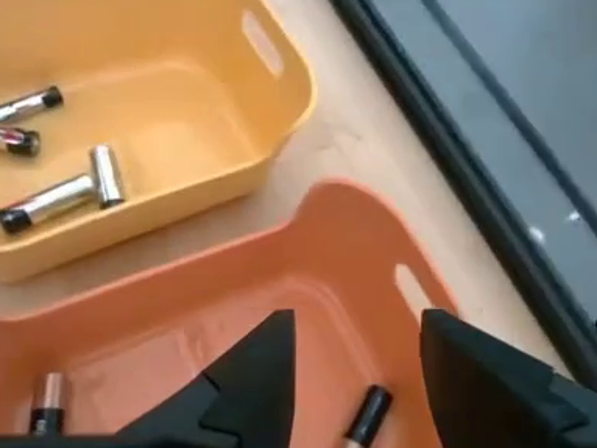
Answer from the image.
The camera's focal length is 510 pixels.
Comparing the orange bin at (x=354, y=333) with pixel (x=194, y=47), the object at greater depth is pixel (x=194, y=47).
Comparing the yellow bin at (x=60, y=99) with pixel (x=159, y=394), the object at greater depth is the yellow bin at (x=60, y=99).
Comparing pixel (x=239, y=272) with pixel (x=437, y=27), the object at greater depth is pixel (x=437, y=27).
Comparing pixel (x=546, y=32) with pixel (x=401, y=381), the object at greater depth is pixel (x=546, y=32).
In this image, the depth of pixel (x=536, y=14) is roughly 199.2 cm.
